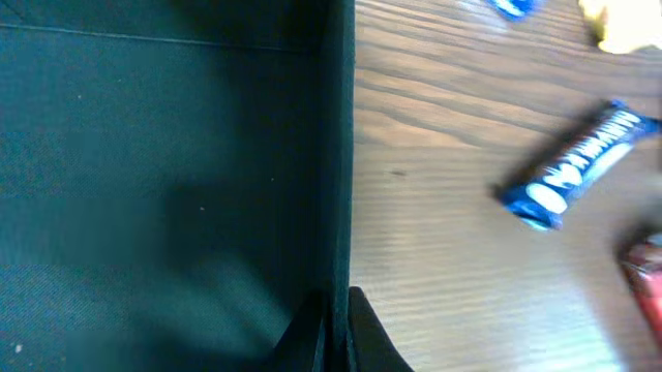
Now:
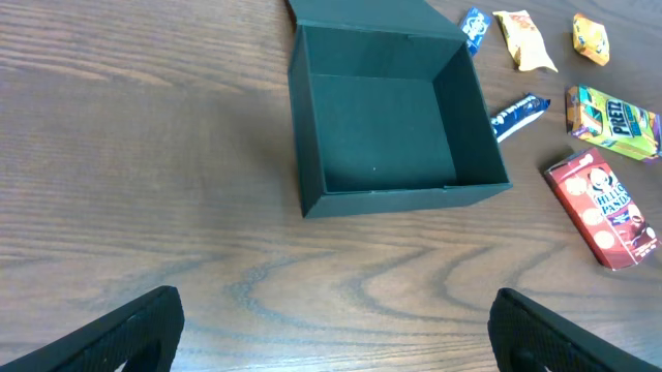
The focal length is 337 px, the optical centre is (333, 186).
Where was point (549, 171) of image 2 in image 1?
[643, 270]
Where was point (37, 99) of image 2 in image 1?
out of view
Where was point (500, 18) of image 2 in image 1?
out of view
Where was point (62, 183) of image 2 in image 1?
out of view
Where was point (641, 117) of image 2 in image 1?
out of view
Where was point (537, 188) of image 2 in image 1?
[606, 295]
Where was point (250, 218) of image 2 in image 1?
out of view
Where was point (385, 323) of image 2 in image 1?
out of view
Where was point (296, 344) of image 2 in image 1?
out of view
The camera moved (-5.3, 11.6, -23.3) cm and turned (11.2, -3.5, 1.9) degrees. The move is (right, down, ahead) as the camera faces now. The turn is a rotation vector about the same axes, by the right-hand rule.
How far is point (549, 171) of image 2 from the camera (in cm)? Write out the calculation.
In image 1: (643, 270)
Lens distortion: small
Corrected for the turn = (643, 270) rotated by (-11.2, 3.5, -1.9) degrees = (712, 340)
Shift in y = 340 - 171 = 169 px
Pixels from centre = 340 - 186 = 154 px
Depth = (focal length * move down - pixels from centre * move ahead) / shift = (337 * 11.6 - 154 * (-23.3)) / 169 = (3909.2 - (-3588.2)) / 169 = 7497.4 / 169 = 44.4 cm
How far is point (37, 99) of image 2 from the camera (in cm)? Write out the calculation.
In image 1: out of view, so can't triangulate
Depth ≈ 32.1 cm
